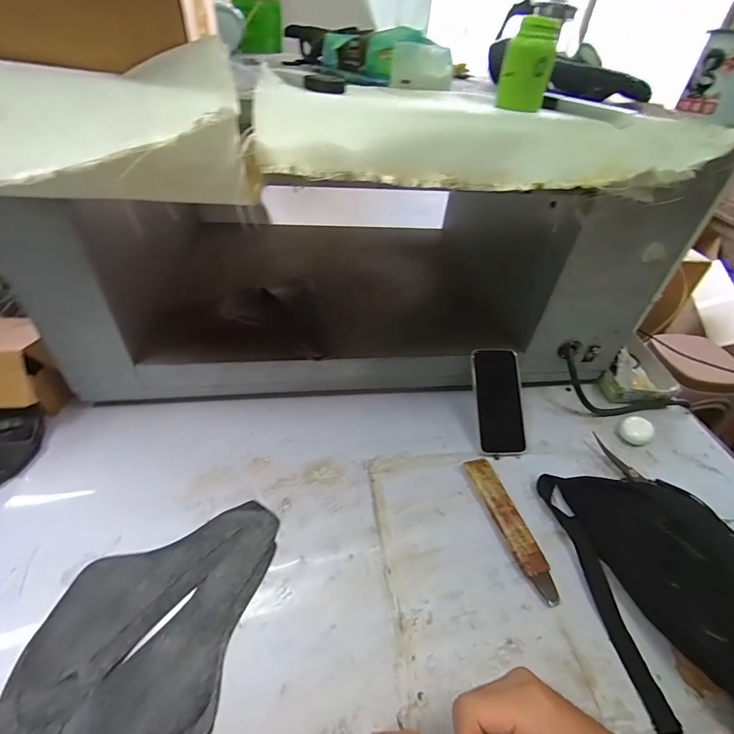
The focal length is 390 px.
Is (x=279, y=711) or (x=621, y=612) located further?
(x=621, y=612)

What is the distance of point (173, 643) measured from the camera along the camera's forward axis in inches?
15.81

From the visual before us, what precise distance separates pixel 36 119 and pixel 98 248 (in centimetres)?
15.9

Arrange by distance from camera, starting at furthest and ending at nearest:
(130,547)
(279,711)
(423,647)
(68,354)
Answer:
(68,354), (130,547), (423,647), (279,711)

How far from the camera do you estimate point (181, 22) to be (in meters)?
0.34

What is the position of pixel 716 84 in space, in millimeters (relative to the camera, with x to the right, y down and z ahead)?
(404, -326, 426)

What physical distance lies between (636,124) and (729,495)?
0.53 meters

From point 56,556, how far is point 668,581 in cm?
67.7

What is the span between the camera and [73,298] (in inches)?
19.03

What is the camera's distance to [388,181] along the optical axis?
35.9 cm

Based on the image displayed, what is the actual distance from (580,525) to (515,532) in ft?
0.31

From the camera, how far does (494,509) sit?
51.9 cm

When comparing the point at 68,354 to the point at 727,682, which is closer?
the point at 727,682

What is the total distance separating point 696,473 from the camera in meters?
0.58

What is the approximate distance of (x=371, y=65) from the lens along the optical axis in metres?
0.45

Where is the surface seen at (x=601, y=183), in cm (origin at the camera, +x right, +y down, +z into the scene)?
(23.5, -18.5, 37.7)

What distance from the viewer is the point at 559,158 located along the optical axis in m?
0.38

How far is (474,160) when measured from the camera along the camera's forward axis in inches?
14.65

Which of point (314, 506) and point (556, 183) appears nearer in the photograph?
point (556, 183)

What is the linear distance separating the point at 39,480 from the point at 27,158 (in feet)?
1.33

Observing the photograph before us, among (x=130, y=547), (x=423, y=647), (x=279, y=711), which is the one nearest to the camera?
(x=279, y=711)

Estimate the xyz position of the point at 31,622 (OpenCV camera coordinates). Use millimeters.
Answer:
(-335, 255, 409)

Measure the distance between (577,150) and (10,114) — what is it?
0.51m
